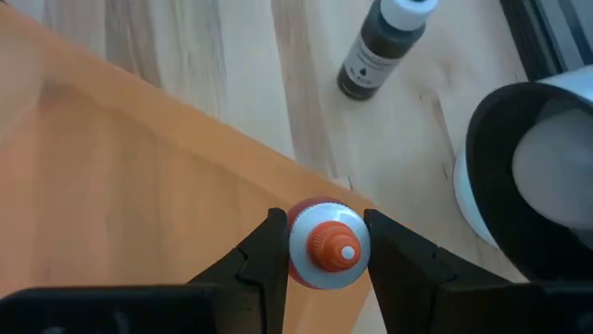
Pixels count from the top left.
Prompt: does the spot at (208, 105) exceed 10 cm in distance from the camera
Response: yep

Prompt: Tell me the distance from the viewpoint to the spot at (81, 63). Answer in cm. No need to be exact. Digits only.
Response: 22

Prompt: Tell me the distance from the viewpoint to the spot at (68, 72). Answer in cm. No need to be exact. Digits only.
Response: 22

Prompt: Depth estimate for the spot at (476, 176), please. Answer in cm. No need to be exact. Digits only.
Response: 18

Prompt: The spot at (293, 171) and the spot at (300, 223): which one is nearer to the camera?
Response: spot at (300, 223)

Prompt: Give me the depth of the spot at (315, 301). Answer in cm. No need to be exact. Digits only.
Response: 20

